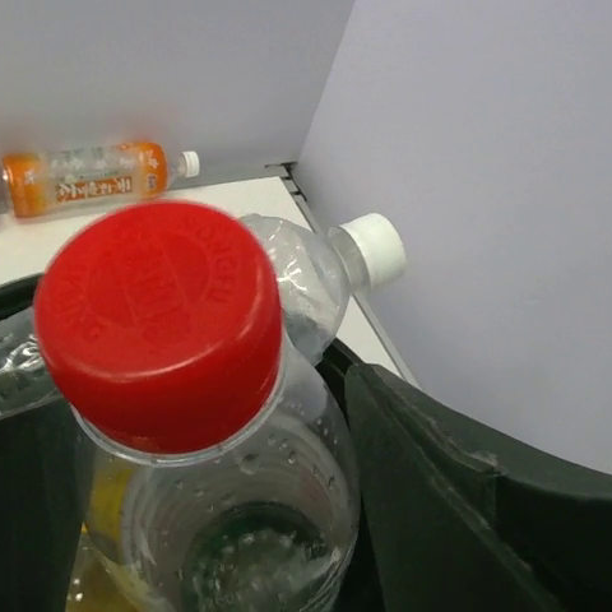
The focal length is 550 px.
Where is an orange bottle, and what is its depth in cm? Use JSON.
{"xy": [124, 172], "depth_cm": 60.5}
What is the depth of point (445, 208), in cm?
55.7
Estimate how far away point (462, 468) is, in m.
0.078
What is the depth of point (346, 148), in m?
0.673
